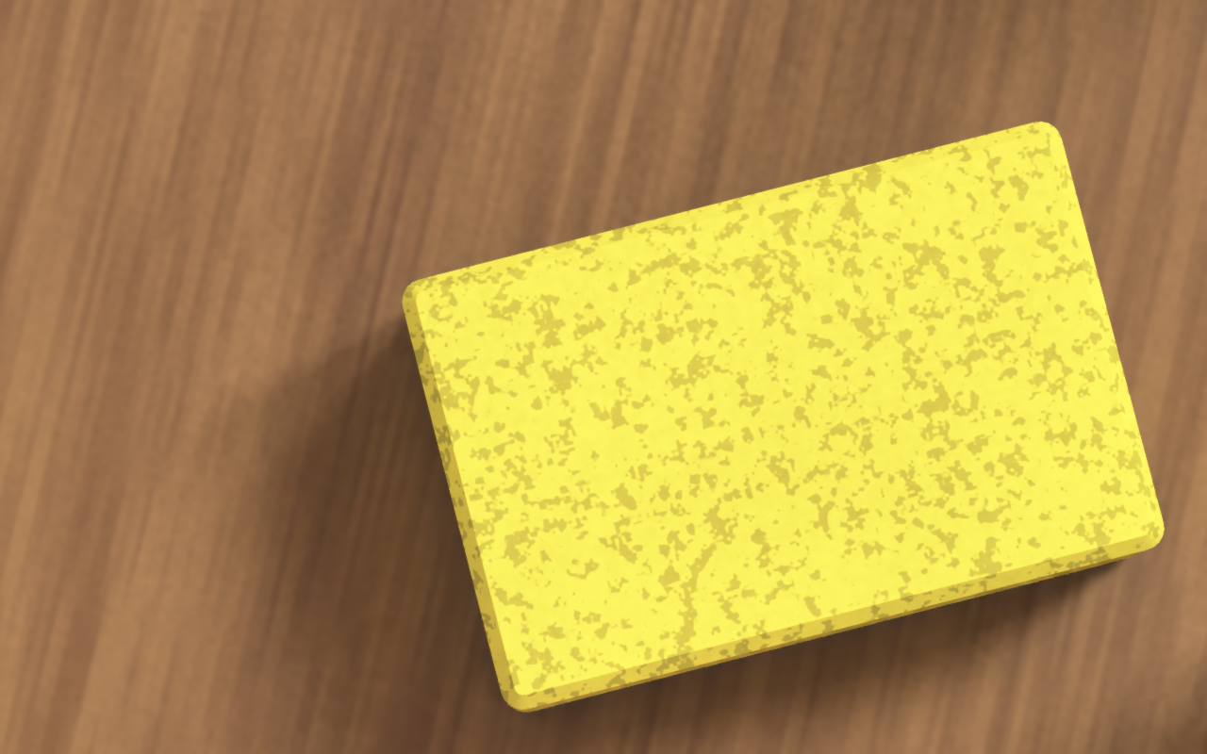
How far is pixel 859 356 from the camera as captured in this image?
754mm

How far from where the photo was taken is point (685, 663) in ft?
2.47

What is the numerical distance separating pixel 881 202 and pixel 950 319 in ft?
0.06

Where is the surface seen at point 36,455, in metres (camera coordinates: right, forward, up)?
(-0.084, 0.792, -0.012)

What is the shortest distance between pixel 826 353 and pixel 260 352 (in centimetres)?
9.1

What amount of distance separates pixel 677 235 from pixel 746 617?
0.06 metres

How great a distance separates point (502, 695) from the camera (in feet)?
2.59

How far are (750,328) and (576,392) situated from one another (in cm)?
2.6

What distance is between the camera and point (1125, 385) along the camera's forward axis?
755mm

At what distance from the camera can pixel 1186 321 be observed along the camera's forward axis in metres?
0.79

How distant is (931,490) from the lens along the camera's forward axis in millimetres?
752

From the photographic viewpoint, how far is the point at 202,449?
0.79 meters

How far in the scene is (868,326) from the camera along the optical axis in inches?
29.69

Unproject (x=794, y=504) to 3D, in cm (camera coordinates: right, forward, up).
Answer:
(2.7, 75.2, -1.8)

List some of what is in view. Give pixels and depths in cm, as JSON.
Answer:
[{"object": "sponge", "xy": [782, 417], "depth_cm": 75.3}]
